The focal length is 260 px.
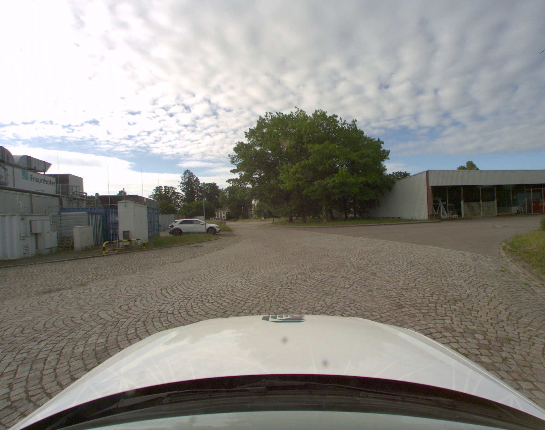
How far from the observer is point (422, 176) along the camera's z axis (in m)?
29.5

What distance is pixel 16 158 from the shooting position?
16678mm

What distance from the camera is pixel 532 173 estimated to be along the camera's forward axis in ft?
104

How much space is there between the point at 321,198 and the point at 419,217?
11.9m

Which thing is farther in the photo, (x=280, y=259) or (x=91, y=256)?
(x=91, y=256)

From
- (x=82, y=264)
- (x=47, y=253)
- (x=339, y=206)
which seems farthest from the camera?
(x=339, y=206)

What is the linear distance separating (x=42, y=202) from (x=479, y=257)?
2366 centimetres

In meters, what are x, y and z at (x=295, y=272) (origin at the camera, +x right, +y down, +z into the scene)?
(0.59, 1.46, 6.62)

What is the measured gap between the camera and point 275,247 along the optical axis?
12.1 meters

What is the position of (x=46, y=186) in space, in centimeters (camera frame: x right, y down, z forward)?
(-1591, -199, 1889)

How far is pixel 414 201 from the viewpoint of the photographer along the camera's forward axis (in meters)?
30.8

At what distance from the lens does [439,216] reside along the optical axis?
27303 millimetres

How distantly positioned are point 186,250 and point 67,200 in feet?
43.1

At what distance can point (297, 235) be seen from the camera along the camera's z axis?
1858cm

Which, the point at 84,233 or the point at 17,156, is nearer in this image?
the point at 84,233

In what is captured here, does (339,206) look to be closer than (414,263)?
No

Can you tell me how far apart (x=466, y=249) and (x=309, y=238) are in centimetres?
841

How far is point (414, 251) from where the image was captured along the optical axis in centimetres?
899

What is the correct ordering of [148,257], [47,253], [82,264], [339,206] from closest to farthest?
[82,264]
[148,257]
[47,253]
[339,206]

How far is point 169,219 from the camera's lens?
134 ft

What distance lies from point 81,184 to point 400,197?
114ft

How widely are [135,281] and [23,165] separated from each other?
16355mm

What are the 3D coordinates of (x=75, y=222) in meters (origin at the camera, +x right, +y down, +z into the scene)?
(-11.72, 0.47, 15.90)
